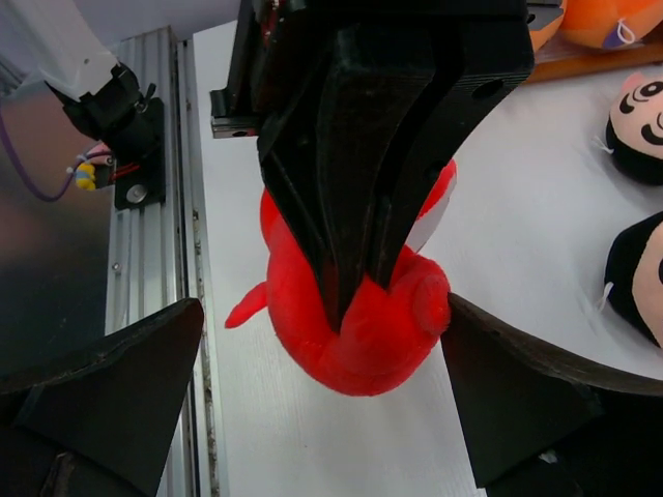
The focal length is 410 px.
Find the depth of point [575, 183]. Tell me briefly. The camera sees point [575, 183] at a depth of 17.7 inches.
the depth at point [349, 34]? Tell me briefly. Along the camera's viewing axis, point [349, 34] is 3.2 inches out.
closest to cam between point [357, 39] and point [640, 53]? Use a full sentence. Comparing point [357, 39] with point [640, 53], the nearer to the camera is point [357, 39].
How much distance separates the camera from point [59, 398]? Use a full sentence. The distance from the camera to point [59, 398] comes out to 2.8 inches.
Between point [349, 34] and point [575, 183], how far is it? Use a full sentence. In the real scene, point [575, 183] and point [349, 34] are separated by 18.0 inches, point to point.
What's the z-distance of point [592, 280] from the camera? Use a full sentence. The estimated depth of point [592, 280] from the camera is 15.8 inches.
Roughly how far is point [592, 280] from point [9, 335] in the actual scene? Tell me briefly. Point [592, 280] and point [9, 335] sit about 25.7 inches from each other.
